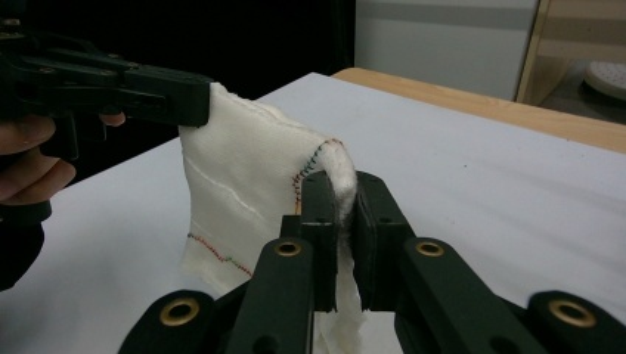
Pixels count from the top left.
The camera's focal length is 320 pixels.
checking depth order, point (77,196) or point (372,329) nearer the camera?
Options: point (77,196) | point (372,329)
point (372,329)
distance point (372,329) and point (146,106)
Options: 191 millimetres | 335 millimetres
191 millimetres
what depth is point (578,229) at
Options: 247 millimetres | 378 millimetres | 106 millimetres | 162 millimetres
247 millimetres
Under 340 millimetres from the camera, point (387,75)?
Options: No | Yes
No
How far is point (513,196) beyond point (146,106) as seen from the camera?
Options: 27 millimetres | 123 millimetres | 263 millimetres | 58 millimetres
123 millimetres
